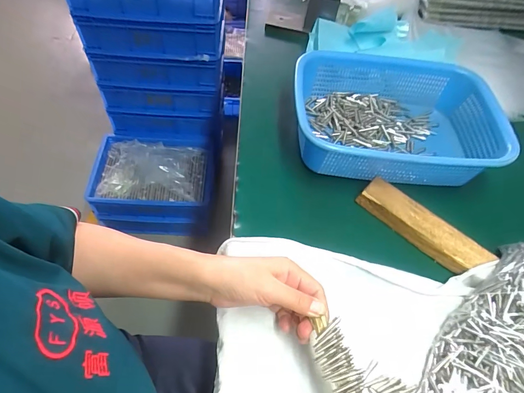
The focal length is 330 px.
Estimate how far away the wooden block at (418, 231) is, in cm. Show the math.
Opposite edges: (364, 188), (478, 266)
Actual span ≈ 17.4 cm
Span in pixels = √((478 - 364)² + (266 - 188)²) = 138 px
Distance = focal length × actual span / span in pixels = 330 × 17.4 / 138 = 41.6 cm
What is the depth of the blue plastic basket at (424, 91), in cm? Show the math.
Opposite edges: (295, 115), (517, 136)
Actual span ≈ 32.1 cm
Span in pixels = √((517 - 295)² + (136 - 115)²) = 223 px
Distance = focal length × actual span / span in pixels = 330 × 32.1 / 223 = 47.5 cm
